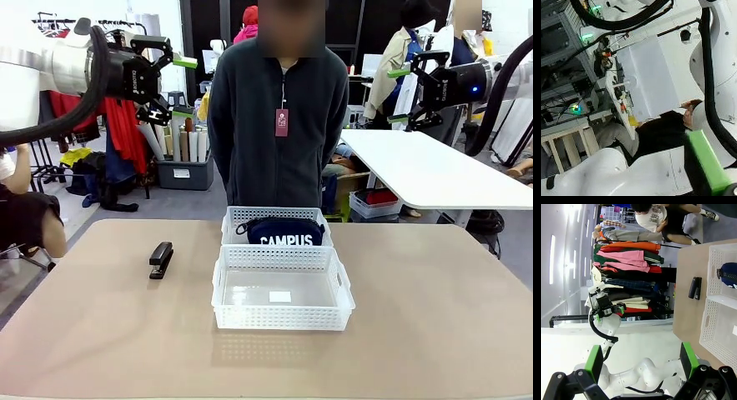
Is the surface at x=558, y=44 less than 1 m from the camera? Format: JSON
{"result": false}
Is the surface at x=590, y=174 less than 0.4 m from the camera? Format: JSON
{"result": false}
Is the surface at x=549, y=35 less than 2 m from the camera? Format: JSON
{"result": false}
